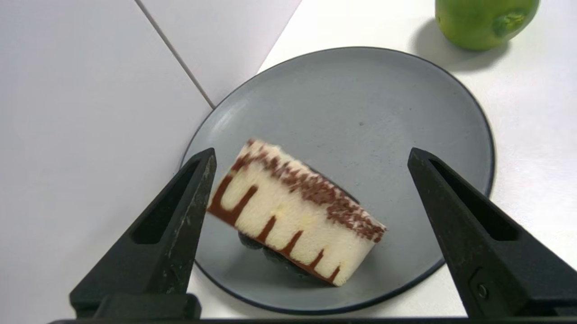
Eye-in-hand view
Prompt: Where in the image can you see the gray plate?
Response: (383, 103)

